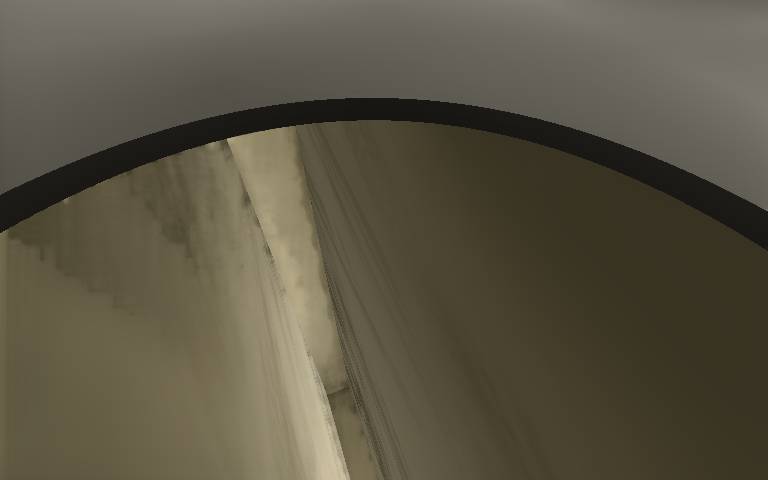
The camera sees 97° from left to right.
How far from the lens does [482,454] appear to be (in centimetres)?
23.7

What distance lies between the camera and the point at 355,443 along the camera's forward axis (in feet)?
7.148

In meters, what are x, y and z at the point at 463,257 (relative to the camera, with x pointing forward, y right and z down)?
(0.180, 0.042, 0.009)

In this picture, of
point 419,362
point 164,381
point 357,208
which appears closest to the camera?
point 164,381

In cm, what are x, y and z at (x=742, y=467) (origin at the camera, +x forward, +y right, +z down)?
(7.8, 8.2, 5.2)

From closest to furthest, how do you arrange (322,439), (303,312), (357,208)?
(357,208) < (322,439) < (303,312)

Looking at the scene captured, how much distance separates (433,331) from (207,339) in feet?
0.551

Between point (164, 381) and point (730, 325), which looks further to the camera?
point (164, 381)

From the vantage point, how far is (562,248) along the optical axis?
0.366 feet

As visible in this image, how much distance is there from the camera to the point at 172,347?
0.188 meters

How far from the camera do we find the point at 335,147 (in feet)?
1.396

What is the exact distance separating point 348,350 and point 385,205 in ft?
3.728

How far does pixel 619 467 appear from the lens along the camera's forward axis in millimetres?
115

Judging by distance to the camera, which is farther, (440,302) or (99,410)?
(440,302)

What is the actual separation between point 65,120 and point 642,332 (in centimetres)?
11.9

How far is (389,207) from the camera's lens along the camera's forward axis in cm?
28.0

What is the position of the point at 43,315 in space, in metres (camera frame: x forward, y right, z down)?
(0.106, -0.106, 0.023)

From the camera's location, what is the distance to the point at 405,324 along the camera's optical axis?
34.1 cm

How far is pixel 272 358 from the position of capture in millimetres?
514

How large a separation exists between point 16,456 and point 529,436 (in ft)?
0.615

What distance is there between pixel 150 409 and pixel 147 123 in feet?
0.587

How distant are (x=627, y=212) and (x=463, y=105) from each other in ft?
0.289

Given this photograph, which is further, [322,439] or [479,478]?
[322,439]
